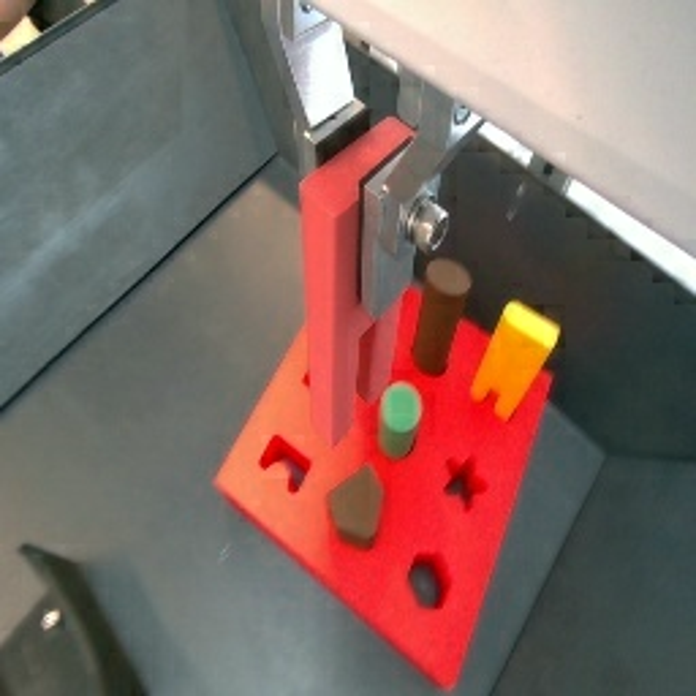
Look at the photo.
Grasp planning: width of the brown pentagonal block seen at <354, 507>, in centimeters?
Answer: Roughly 3.6cm.
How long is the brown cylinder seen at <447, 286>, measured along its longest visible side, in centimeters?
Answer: Roughly 9.8cm.
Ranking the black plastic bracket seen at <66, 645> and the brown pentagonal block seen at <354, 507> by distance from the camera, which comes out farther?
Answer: The black plastic bracket.
